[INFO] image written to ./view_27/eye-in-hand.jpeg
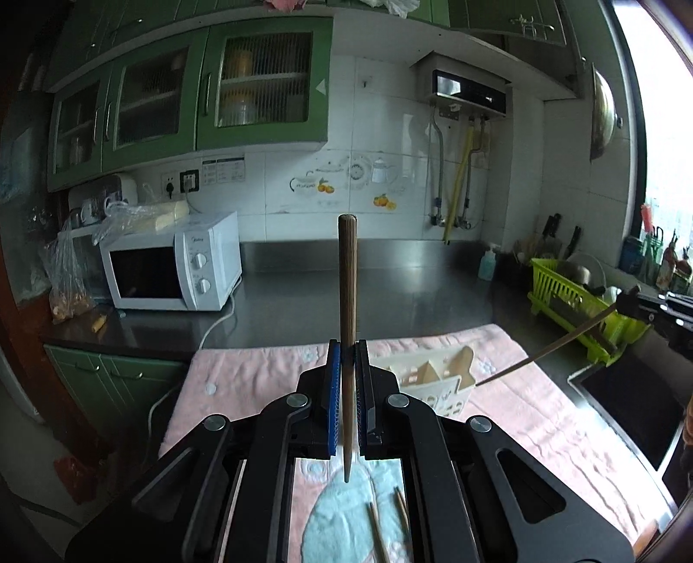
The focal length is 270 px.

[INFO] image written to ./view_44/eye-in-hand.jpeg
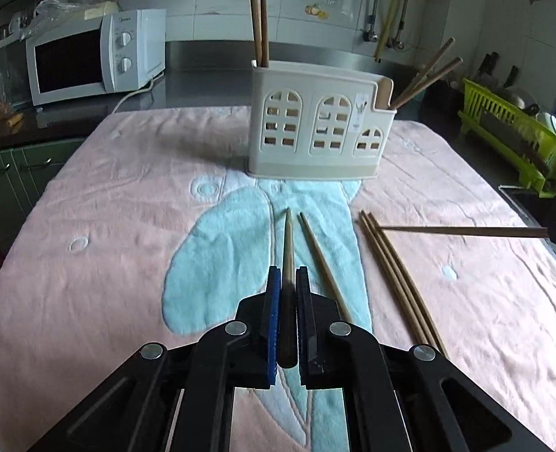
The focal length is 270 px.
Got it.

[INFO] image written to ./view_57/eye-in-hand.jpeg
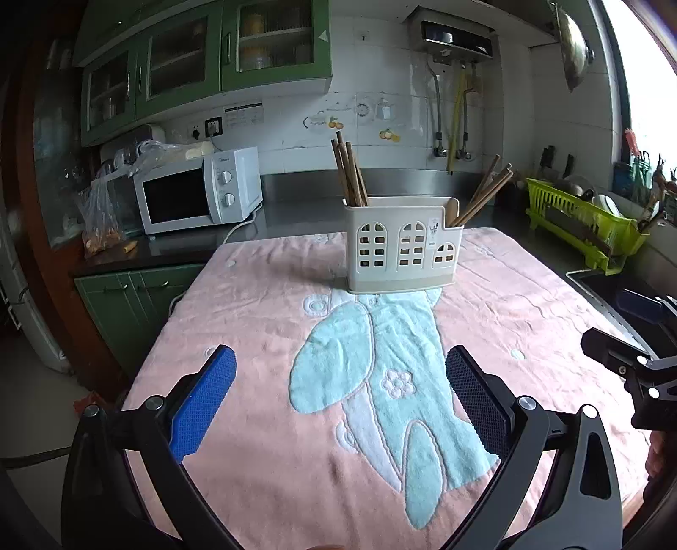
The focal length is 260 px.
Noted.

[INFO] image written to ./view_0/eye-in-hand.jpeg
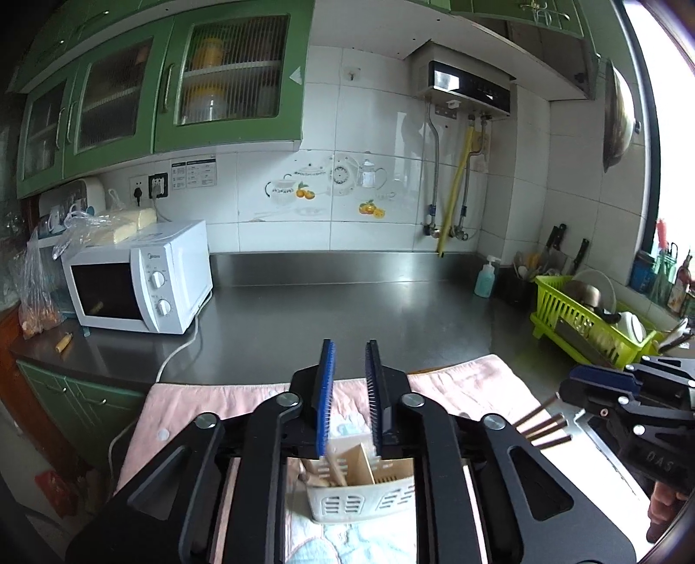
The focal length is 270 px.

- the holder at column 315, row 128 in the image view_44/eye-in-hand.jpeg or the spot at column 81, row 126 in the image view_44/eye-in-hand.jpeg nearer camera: the holder at column 315, row 128 in the image view_44/eye-in-hand.jpeg
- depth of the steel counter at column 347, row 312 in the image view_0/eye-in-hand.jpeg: 81 centimetres
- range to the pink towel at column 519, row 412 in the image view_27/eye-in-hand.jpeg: 39 centimetres
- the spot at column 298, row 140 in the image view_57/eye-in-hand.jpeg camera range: 103 centimetres
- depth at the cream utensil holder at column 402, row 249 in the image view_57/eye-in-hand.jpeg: 39 centimetres
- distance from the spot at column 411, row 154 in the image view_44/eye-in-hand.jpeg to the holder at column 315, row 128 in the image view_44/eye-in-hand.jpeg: 27 centimetres
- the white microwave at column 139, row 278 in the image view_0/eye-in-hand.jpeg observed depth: 50 centimetres
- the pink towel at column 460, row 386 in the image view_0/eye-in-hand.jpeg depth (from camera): 50 centimetres
